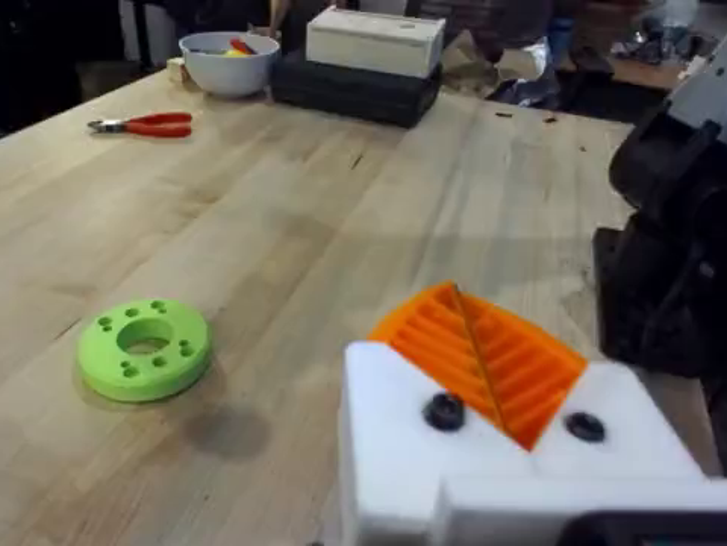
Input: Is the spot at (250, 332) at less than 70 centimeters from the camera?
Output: Yes
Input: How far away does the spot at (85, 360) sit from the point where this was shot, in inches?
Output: 13.8 inches
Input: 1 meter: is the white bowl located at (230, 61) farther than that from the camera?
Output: No
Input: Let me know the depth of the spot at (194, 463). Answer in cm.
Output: 31.8 centimeters
